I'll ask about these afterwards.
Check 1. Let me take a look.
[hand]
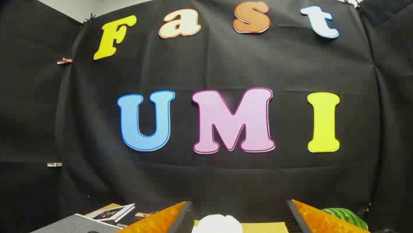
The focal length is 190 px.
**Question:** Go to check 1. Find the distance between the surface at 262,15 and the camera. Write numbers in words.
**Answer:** eighty-four centimetres

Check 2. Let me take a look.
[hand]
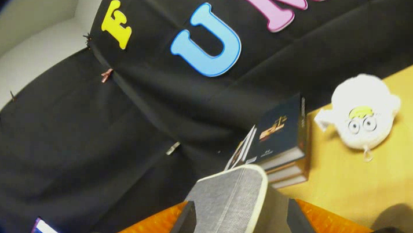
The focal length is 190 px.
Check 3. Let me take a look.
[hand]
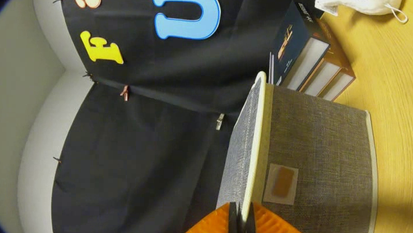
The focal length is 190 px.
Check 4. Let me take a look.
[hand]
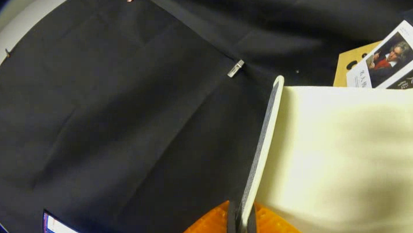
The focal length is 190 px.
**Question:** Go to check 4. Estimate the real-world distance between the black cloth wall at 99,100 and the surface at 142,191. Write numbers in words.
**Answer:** thirty-eight centimetres

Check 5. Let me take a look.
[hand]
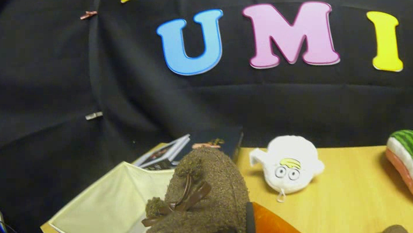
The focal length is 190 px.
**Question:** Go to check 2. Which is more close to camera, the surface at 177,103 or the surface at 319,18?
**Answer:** the surface at 319,18

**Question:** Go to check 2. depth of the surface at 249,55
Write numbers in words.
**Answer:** seventy centimetres

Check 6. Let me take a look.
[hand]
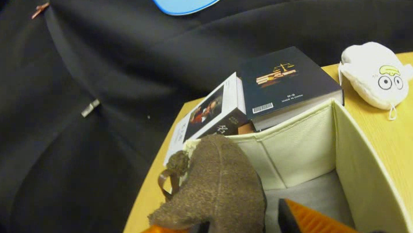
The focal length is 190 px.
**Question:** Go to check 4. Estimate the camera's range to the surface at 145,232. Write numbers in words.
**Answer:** fifty-two centimetres

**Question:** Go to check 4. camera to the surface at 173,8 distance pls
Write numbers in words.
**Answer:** seventy-three centimetres

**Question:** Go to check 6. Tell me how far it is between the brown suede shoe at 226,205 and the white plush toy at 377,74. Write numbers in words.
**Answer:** thirty-eight centimetres

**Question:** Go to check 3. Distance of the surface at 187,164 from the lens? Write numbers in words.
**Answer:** ninety-nine centimetres

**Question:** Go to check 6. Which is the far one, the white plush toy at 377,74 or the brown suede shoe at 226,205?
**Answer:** the white plush toy

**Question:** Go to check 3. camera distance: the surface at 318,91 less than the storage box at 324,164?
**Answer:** nope

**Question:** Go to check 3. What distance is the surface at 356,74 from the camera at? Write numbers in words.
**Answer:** twenty-six centimetres

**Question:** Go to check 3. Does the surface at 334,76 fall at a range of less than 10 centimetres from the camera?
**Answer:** nope

